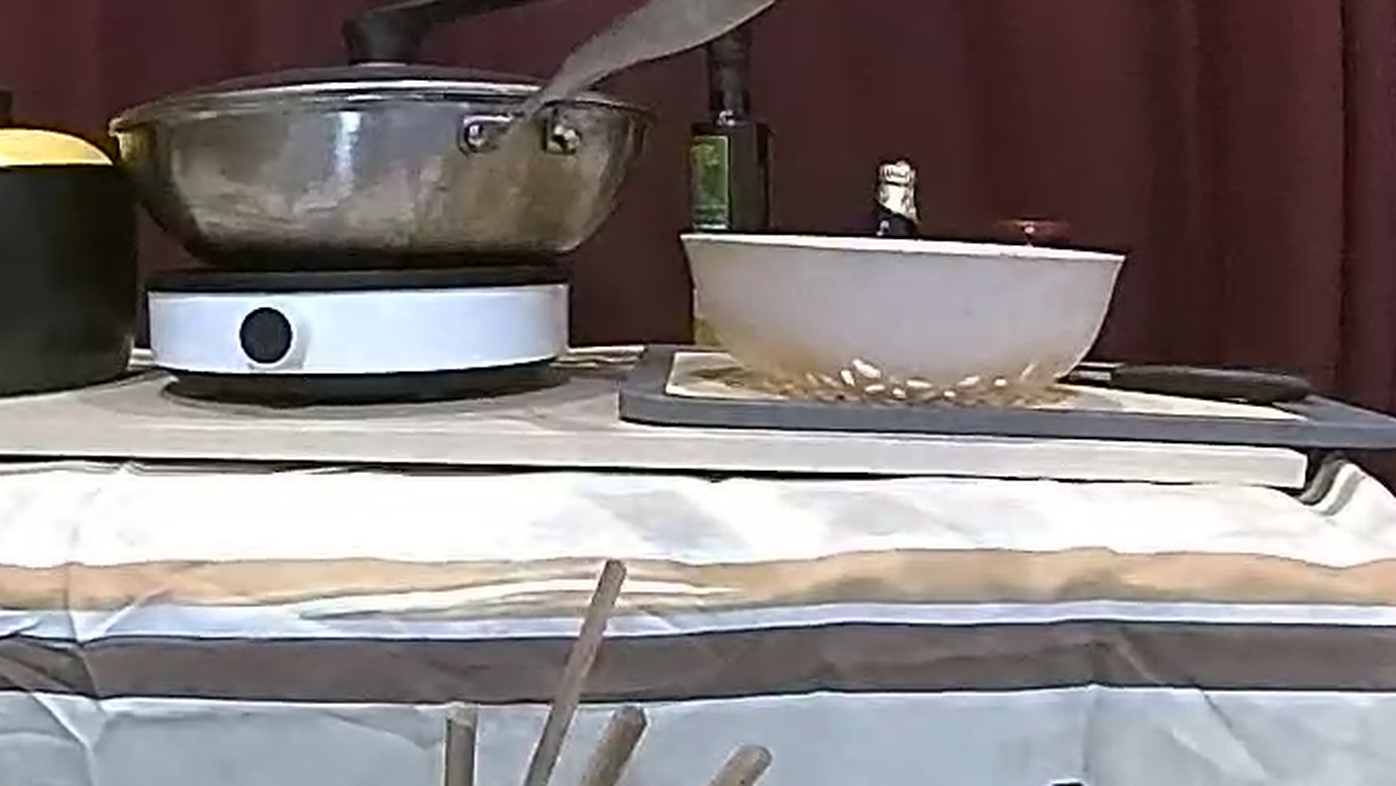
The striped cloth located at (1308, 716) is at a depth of 48 centimetres.
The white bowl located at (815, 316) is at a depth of 58 centimetres.
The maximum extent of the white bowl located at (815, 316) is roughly 21 centimetres.
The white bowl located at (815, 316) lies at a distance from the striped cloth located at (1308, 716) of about 29 centimetres.
